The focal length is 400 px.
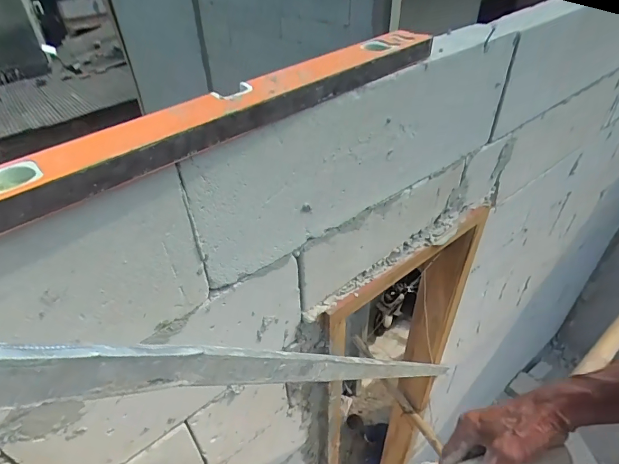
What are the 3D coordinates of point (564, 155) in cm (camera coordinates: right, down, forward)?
(71.2, -21.5, 117.4)

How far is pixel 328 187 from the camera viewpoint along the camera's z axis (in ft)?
1.754

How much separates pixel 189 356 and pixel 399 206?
19.61 inches

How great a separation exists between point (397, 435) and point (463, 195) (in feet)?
4.610

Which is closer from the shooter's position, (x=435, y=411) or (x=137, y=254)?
(x=137, y=254)

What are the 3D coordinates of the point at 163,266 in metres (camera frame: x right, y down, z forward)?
(-0.155, 0.036, 0.409)

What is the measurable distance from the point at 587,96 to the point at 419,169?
69.7 cm

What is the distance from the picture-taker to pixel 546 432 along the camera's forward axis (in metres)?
0.418

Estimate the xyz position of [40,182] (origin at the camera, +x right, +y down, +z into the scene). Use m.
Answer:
(-0.200, -0.037, 0.280)

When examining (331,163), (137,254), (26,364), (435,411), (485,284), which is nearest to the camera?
(26,364)

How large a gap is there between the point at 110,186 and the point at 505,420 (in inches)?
17.67

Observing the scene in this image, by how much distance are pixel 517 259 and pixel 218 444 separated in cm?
121.7

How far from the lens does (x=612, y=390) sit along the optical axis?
41.0cm

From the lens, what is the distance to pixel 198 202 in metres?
0.402

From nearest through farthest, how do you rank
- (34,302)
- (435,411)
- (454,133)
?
(34,302) → (454,133) → (435,411)

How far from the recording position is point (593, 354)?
4.848 ft

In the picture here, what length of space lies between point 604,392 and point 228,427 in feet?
1.761

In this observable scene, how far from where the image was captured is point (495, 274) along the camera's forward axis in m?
1.360

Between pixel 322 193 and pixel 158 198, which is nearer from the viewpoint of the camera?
pixel 158 198

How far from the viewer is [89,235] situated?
1.096ft

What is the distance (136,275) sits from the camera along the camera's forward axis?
391 mm

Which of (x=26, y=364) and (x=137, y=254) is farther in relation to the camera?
(x=137, y=254)

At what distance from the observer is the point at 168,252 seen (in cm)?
40.6
